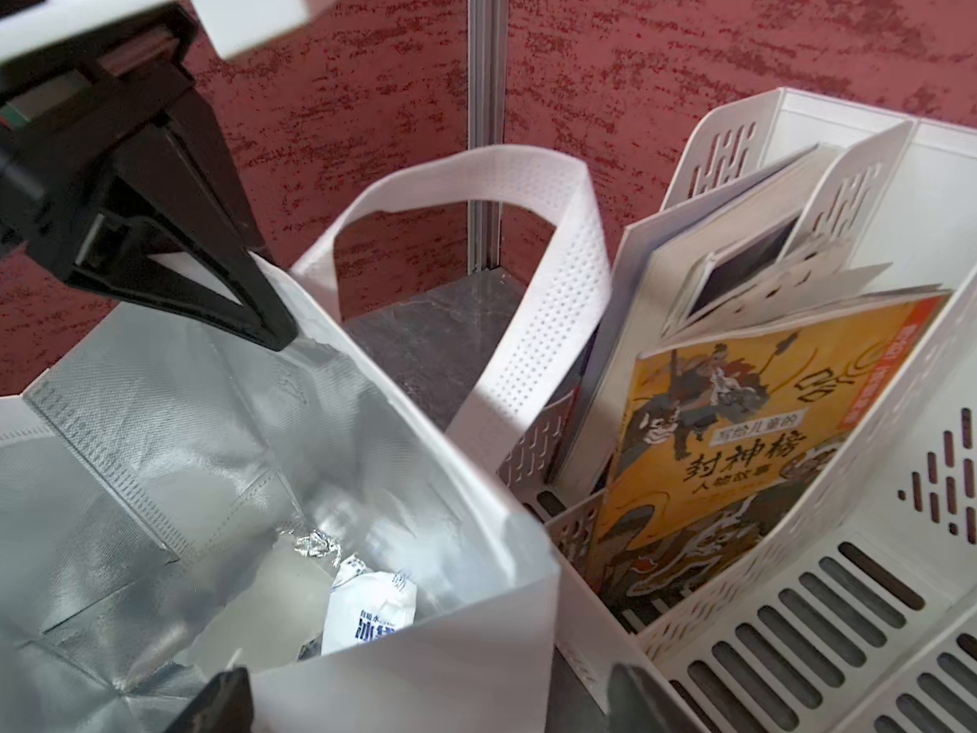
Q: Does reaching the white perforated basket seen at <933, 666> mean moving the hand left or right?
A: right
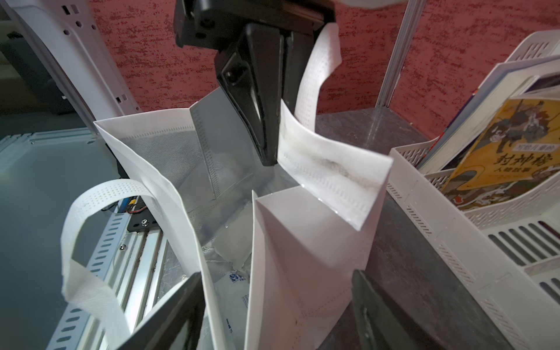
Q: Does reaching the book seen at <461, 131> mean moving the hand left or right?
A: right
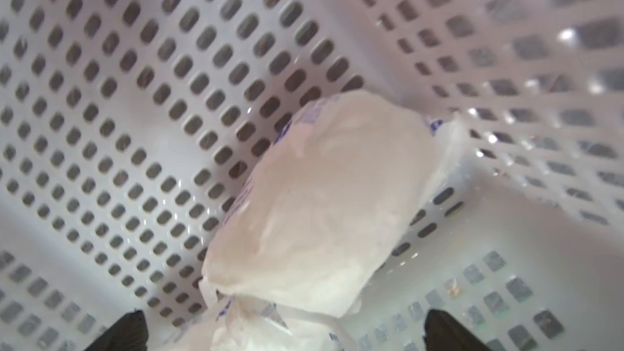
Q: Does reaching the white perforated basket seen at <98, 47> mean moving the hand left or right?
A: left
